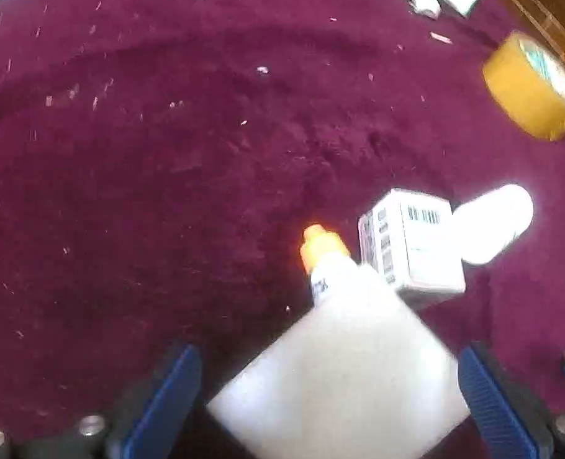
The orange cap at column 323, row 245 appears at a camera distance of 162 mm.
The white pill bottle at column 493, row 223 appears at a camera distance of 181 mm.
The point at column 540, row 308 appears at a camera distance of 205 mm.
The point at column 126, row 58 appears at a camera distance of 205 mm.
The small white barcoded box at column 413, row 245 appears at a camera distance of 154 mm.
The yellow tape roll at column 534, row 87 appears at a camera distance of 274 mm.
